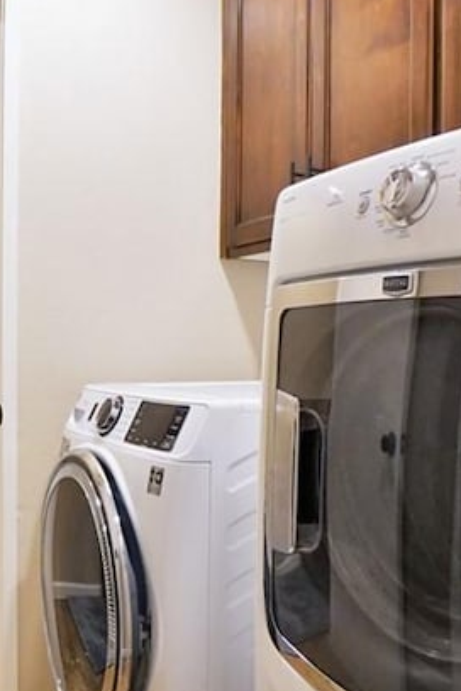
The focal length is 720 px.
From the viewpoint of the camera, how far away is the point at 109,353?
87.1 inches

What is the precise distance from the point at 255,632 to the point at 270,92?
155 centimetres

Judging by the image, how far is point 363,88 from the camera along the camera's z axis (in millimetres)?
1814

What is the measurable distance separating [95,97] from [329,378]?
4.90 feet

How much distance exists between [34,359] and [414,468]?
4.73ft

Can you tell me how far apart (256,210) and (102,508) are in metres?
1.09

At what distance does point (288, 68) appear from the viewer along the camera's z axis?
2.10m

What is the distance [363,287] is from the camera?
3.12 feet

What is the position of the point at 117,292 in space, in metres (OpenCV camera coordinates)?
(-0.36, -0.16, 2.23)

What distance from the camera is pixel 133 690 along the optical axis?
4.76 feet

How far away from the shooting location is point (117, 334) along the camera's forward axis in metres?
2.23

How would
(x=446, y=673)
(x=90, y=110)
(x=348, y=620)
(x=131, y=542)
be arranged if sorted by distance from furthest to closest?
(x=90, y=110), (x=131, y=542), (x=348, y=620), (x=446, y=673)

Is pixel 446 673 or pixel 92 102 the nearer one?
pixel 446 673

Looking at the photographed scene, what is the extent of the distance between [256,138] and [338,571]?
1.55 metres

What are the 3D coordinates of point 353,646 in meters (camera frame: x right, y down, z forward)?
(0.16, 0.40, 0.97)

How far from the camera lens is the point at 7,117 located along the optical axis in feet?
6.68

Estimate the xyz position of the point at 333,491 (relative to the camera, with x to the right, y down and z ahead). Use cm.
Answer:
(14, 21, 103)

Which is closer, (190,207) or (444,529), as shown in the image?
(444,529)

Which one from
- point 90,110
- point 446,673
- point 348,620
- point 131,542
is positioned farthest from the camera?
point 90,110

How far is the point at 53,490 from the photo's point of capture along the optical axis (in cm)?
183

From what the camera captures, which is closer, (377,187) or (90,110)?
(377,187)

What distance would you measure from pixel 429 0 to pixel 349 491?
1143mm

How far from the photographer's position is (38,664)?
2069mm
